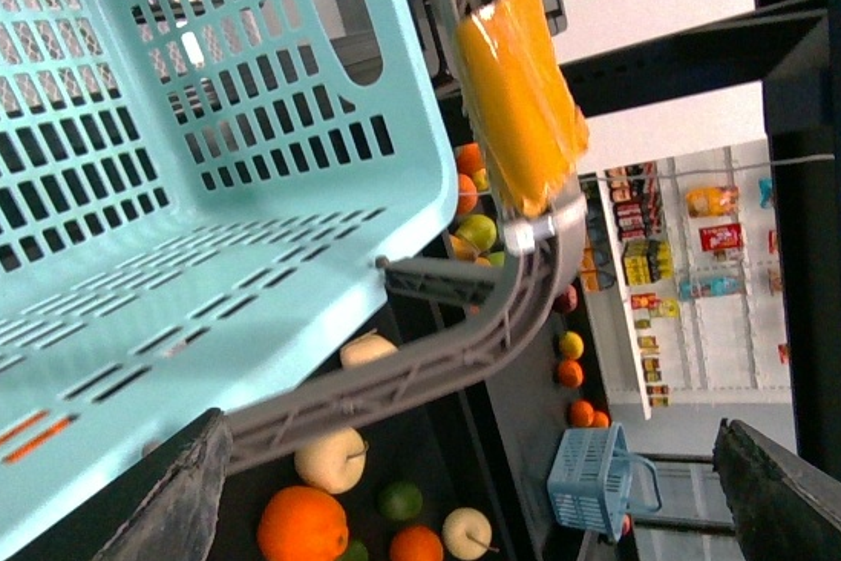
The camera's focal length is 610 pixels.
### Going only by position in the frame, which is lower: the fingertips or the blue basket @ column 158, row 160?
The fingertips.

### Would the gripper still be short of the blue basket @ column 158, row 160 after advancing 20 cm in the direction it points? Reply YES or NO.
YES.

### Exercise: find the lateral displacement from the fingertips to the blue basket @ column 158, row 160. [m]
0.181 m to the left.

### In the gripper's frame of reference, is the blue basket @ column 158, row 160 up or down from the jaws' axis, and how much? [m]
0.052 m down.

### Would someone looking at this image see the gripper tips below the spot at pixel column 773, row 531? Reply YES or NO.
NO.

